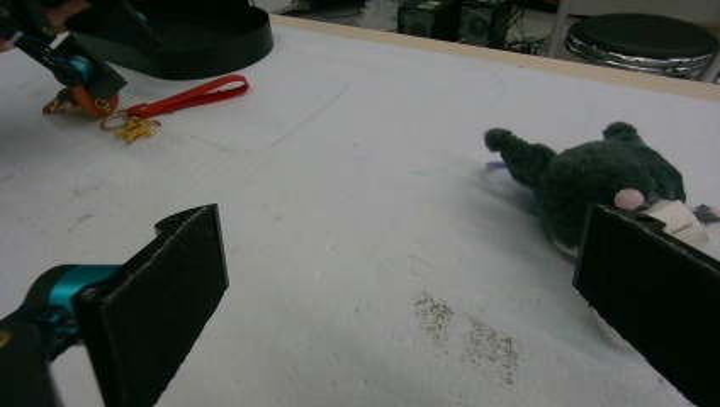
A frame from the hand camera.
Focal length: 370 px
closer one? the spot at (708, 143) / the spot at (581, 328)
The spot at (581, 328)
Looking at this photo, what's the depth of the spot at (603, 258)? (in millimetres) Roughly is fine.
78 millimetres
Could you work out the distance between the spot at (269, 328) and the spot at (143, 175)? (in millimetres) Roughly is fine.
167 millimetres
